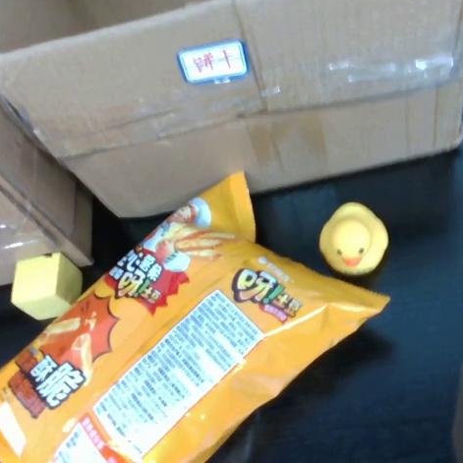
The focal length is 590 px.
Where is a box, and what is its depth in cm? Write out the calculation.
Location: (123, 80)
Edge pixels: (3, 103), (462, 103)
Size in the image = 462 - 3 = 459 px
Real size ~ 29.5 cm
Distance from the camera = focal length * real size / size in the image = 590 * 29.5 / 459 = 37.9 cm
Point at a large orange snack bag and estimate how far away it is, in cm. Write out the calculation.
Location: (202, 324)
Edge pixels: (103, 277), (235, 428)
Size in the image = sqrt((235 - 103)**2 + (428 - 277)**2) = 201 px
Real size ~ 13.2 cm
Distance from the camera = focal length * real size / size in the image = 590 * 13.2 / 201 = 38.7 cm
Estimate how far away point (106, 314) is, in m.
0.379
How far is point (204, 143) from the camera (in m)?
0.409
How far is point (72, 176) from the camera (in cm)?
46.6
